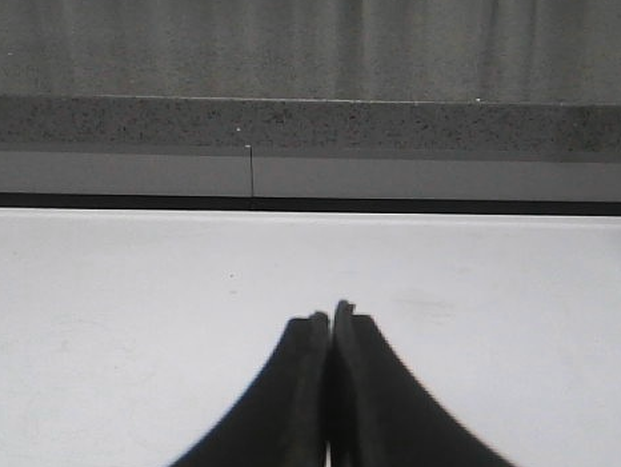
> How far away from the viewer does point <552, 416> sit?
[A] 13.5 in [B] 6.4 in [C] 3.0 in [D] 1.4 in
[A]
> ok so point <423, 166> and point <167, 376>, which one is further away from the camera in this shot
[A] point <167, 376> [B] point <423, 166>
[B]
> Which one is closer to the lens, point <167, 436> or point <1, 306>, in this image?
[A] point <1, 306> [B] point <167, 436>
[B]
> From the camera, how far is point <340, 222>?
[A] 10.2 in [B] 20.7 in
[B]
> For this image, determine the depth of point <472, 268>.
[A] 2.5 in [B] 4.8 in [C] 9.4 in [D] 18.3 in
[D]
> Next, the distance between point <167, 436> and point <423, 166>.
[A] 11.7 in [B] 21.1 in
[A]
